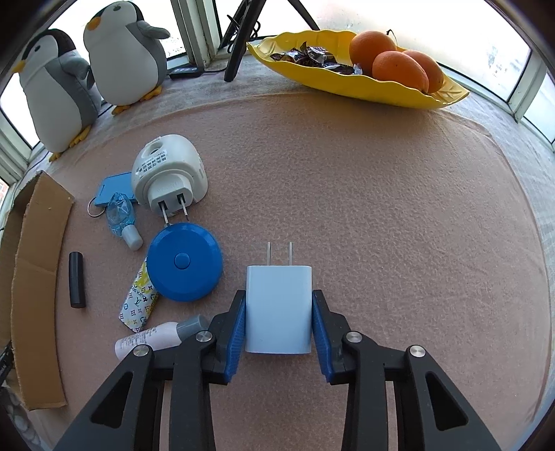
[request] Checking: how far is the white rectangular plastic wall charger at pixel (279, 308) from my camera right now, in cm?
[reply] 10.4
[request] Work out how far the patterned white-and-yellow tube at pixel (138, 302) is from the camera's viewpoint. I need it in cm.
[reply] 11.7
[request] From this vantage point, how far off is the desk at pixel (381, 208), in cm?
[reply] 14.3
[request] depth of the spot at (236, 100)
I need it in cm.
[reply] 20.2
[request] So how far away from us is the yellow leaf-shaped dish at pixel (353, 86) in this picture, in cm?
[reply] 14.9
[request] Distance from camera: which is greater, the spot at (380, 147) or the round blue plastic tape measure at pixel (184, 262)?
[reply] spot at (380, 147)
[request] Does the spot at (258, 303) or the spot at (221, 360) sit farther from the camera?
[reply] spot at (258, 303)
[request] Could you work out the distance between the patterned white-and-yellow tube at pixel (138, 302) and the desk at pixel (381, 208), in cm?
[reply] 18.4
